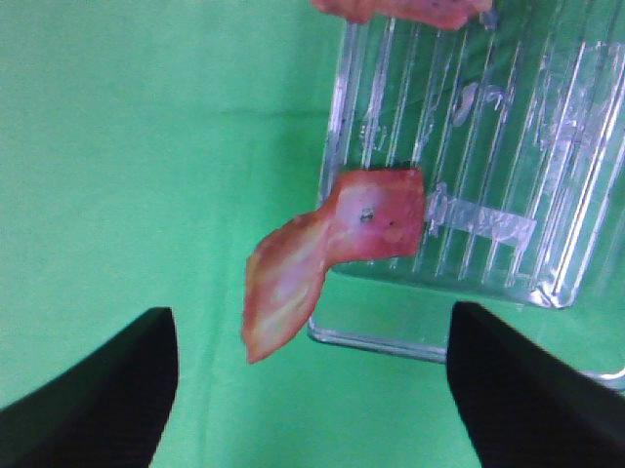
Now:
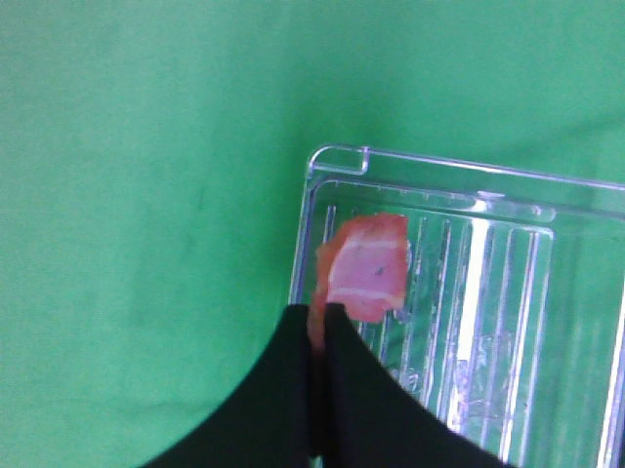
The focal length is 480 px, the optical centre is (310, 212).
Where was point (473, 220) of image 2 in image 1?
out of view
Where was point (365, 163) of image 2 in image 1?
out of view
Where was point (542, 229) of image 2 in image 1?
out of view
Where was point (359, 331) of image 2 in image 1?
[436, 41]
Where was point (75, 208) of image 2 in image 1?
out of view
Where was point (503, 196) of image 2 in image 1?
out of view
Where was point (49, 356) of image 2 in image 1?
[127, 57]
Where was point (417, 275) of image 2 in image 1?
out of view
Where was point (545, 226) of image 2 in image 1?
out of view
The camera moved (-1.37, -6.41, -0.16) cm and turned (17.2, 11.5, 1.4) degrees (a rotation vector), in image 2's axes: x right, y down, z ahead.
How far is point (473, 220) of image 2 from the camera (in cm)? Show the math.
Same point in image 1: out of view, so can't triangulate
Estimated depth ≈ 22.9 cm
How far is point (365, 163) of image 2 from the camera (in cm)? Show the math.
Same point in image 1: out of view, so can't triangulate
Estimated depth ≈ 18.1 cm
